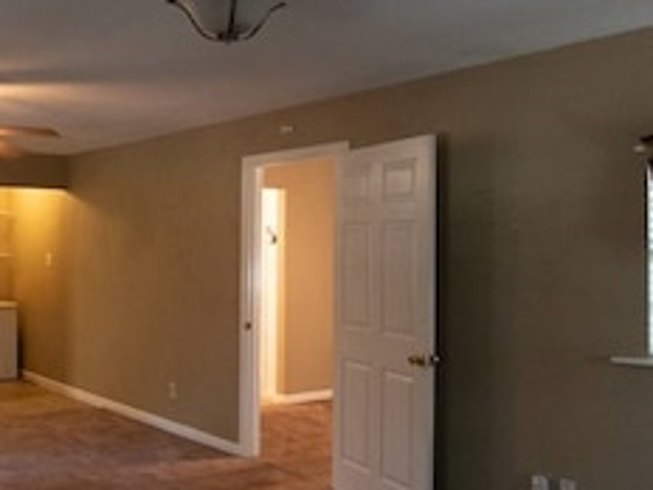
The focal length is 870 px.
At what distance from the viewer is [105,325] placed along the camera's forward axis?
24.3 feet

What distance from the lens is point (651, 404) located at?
12.7 ft

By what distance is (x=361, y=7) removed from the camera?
133 inches

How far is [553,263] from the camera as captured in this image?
4194 mm

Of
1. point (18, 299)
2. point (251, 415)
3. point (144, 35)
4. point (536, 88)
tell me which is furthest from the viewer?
point (18, 299)

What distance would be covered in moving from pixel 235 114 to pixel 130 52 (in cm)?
188

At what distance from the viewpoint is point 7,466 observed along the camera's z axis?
17.5 feet

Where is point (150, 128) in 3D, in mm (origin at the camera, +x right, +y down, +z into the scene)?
(-1302, -855, 6271)

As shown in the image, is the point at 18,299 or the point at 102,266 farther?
the point at 18,299

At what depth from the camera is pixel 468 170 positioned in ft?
14.9

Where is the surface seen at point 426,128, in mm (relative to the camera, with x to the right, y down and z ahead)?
(483, -601, 4734)

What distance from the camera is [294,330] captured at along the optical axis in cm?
815

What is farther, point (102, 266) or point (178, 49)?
point (102, 266)

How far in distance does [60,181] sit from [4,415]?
2.21m

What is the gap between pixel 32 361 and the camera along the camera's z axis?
8673 mm

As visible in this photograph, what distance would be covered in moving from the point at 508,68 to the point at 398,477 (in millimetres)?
2077

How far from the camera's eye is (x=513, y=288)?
434cm

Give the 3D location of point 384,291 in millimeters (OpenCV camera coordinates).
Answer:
(274, 250, 4705)

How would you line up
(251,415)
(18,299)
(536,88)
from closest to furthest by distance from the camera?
(536,88) < (251,415) < (18,299)

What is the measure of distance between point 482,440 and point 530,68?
178 cm

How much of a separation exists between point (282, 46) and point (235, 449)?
3.05 meters

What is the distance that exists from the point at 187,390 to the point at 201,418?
0.26m
